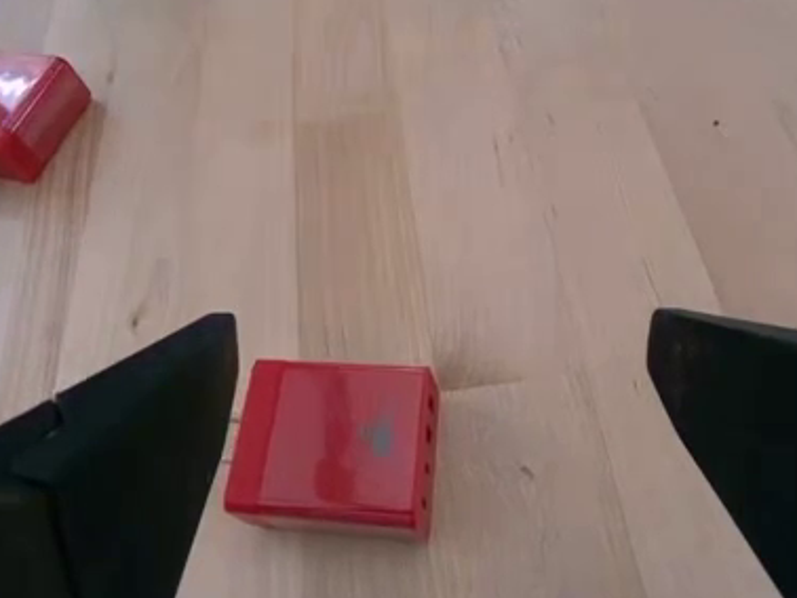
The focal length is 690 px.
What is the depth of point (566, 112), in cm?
27.6
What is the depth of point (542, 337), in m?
0.226
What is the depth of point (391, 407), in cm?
19.5
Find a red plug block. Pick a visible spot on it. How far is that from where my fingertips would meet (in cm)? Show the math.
Where the fingertips would meet: pixel (455, 344), depth ~ 10.9 cm
Red plug block: pixel (329, 447), depth ~ 19.2 cm
Forward = object depth - fingertip depth = 19.2 - 10.9 = 8.3 cm
Right of the fingertips ~ -2.7 cm
Down from the fingertips ~ 4.3 cm
Total distance = sqrt(forward**2 + right**2 + down**2) = sqrt(8.3**2 + (-2.7)**2 + 4.3**2) = 9.7 cm
